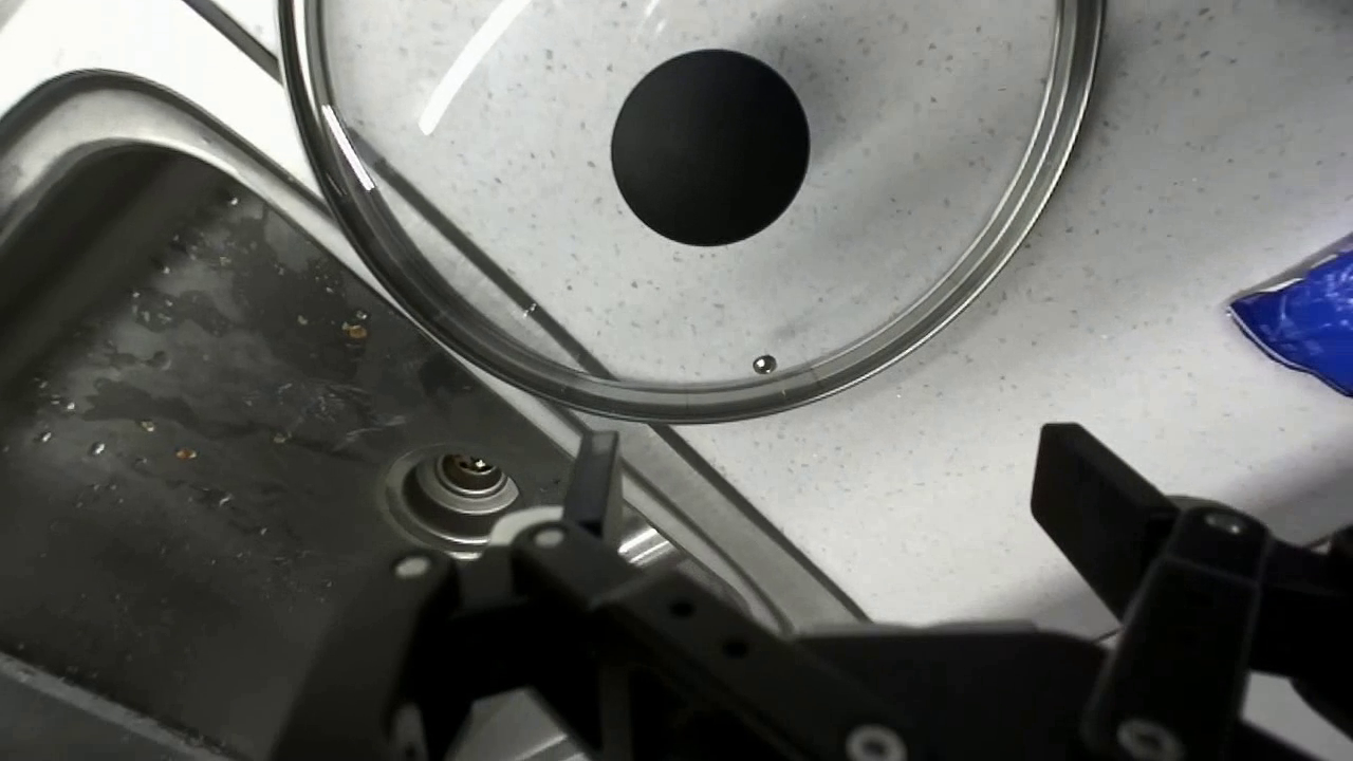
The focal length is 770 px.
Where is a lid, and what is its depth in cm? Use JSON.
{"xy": [683, 199], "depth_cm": 23.3}
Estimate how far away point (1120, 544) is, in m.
0.128
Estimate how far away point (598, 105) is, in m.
0.283
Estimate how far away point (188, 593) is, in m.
0.560
